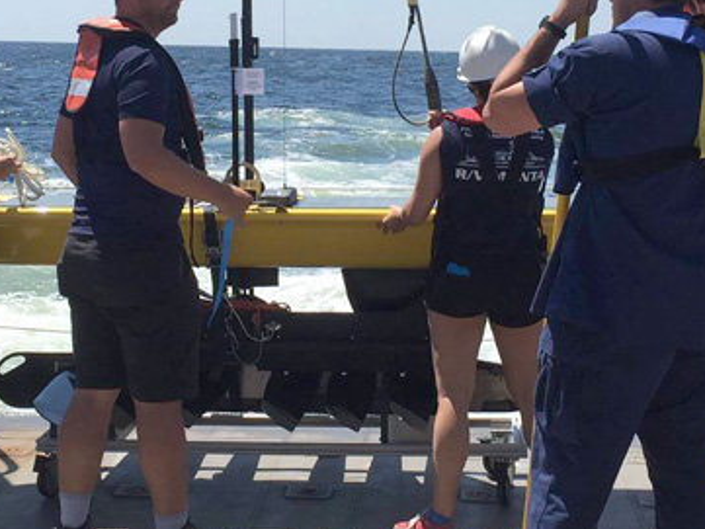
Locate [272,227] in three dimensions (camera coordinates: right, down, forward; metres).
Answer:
(-0.27, -0.13, 5.11)

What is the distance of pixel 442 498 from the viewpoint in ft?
15.5

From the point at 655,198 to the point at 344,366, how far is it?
7.20 feet

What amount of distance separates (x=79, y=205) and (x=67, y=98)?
1.00 ft

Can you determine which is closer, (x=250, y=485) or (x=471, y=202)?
(x=471, y=202)

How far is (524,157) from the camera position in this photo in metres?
4.53

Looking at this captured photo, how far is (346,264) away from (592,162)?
1926mm

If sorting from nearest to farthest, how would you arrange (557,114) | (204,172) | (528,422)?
(557,114) < (204,172) < (528,422)

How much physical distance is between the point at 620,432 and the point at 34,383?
9.02ft

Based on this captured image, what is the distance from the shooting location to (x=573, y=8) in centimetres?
342

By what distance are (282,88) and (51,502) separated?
33.9 metres

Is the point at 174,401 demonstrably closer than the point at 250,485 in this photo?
Yes

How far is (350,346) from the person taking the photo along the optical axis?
5.26 meters

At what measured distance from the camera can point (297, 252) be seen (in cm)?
511

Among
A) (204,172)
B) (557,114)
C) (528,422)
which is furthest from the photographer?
(528,422)

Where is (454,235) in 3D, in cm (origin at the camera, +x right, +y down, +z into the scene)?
(31, -9, 455)

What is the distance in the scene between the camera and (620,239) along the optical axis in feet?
10.6

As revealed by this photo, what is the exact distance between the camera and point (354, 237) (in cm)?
506

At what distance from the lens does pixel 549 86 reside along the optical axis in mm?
3128

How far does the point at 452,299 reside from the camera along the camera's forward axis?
4.56 meters

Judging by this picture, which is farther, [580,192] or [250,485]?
[250,485]

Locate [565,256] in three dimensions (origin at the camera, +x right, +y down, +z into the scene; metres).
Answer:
(0.47, -0.02, 3.32)

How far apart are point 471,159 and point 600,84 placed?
55.1 inches
